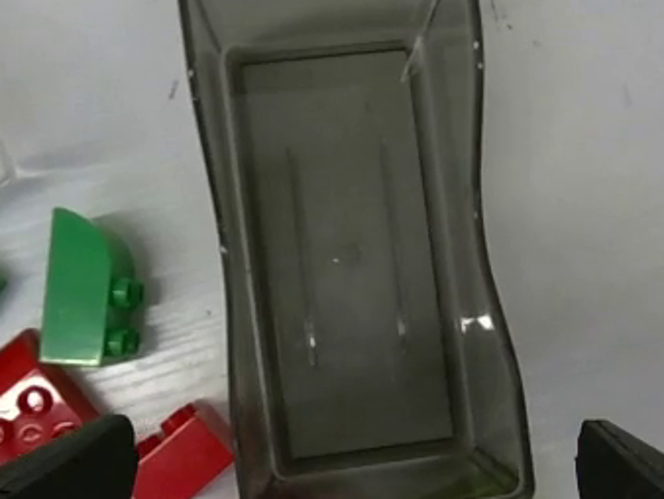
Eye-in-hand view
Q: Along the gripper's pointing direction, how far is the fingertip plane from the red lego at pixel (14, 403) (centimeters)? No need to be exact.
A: 6 cm
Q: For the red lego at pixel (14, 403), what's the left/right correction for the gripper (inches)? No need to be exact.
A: Left: 4 in
